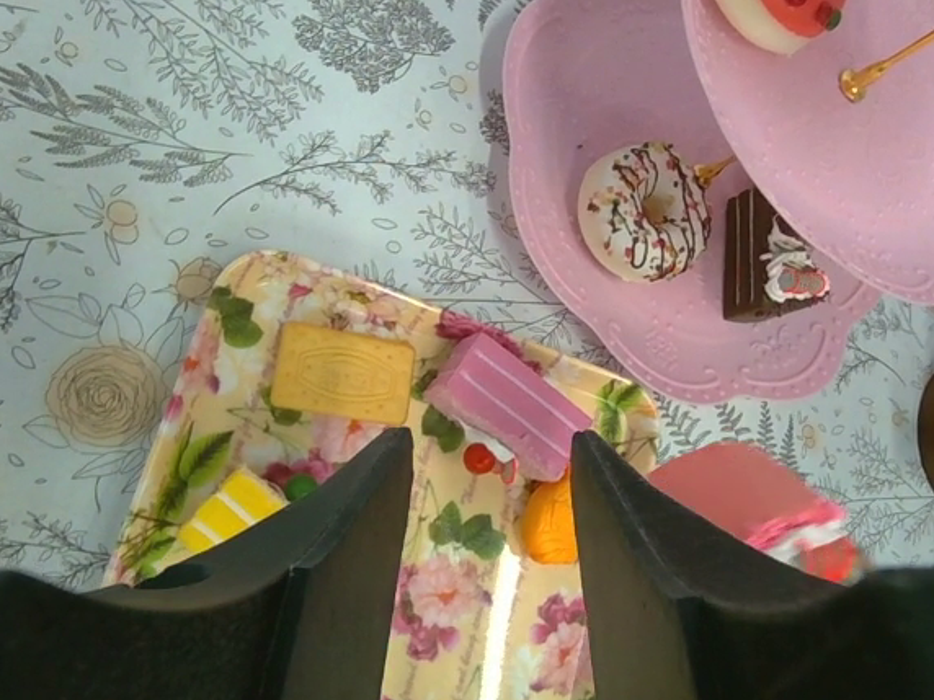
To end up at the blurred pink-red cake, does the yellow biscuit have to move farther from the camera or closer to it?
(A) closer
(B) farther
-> (A) closer
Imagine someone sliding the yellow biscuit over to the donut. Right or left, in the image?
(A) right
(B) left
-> (A) right
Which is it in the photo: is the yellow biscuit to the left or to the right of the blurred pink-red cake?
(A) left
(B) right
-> (A) left
